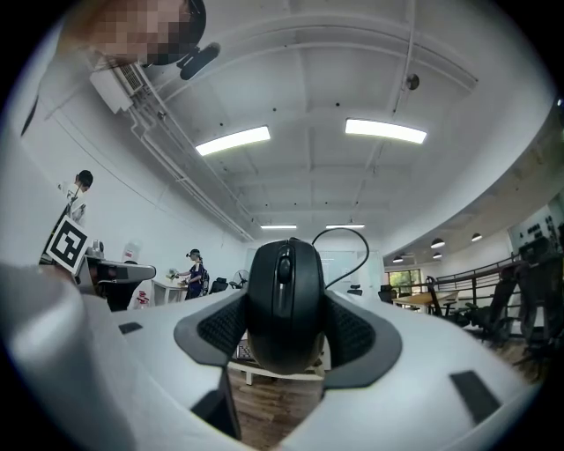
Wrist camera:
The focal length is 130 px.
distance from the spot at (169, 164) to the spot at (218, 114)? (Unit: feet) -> 4.3 feet
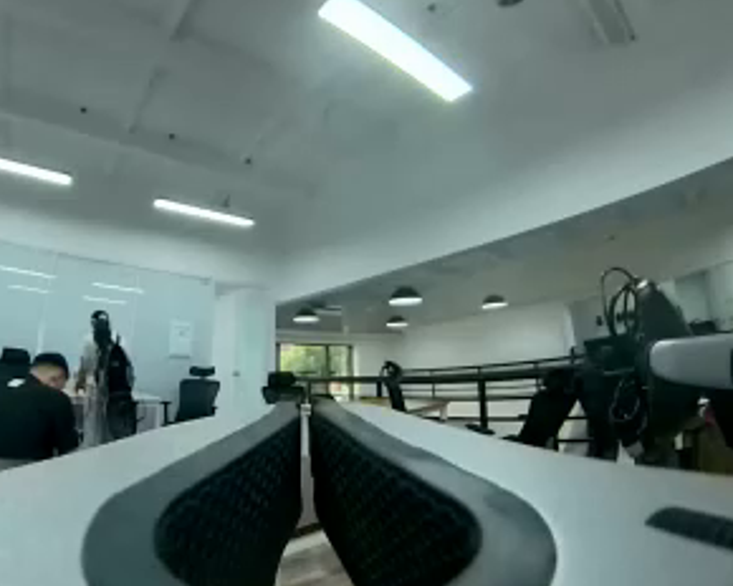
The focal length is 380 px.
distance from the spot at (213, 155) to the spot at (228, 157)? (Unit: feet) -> 0.7 feet
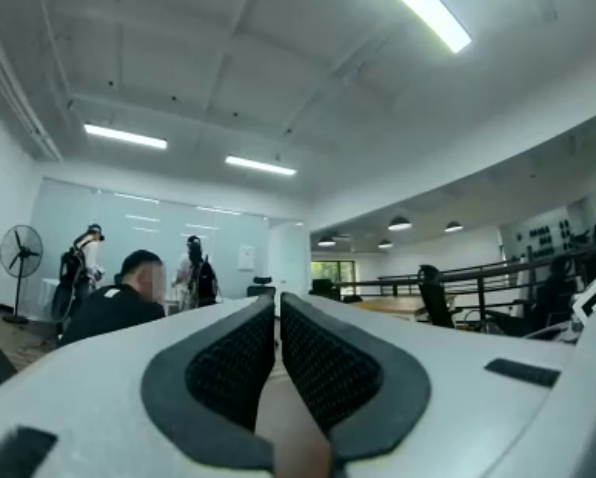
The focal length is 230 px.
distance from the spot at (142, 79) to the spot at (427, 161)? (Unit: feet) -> 14.4 feet
